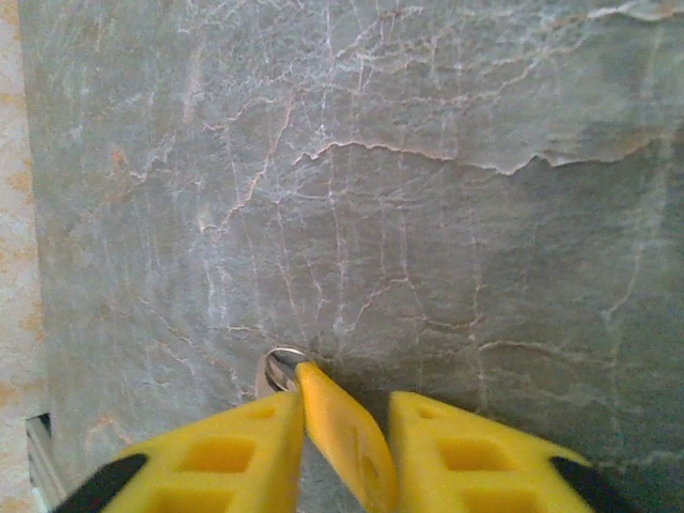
The vertical component of the yellow-headed key at <337, 429>'s offset from the gripper axis, in the wrist image, is 0.4 cm down.
